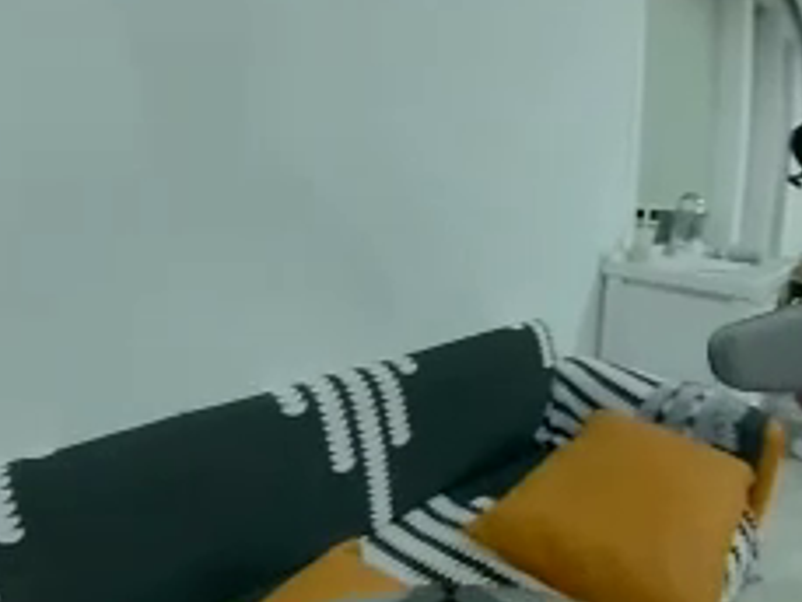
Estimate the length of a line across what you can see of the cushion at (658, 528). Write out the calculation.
Real size ≈ 34.8 cm
Endpoints: (529, 477), (728, 557)
Size in pixels = √((728 − 529)² + (557 − 477)²) = 214 px
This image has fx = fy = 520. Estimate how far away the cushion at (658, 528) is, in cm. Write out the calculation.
Distance from the camera = focal length × real size / size in pixels = 520 × 34.8 / 214 = 84.6 cm
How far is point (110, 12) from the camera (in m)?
0.554
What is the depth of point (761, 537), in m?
1.491
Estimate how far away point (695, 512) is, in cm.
82.4
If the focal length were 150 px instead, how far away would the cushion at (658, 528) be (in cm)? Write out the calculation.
Distance from the camera = focal length × real size / size in pixels = 150 × 34.8 / 214 = 24.4 cm
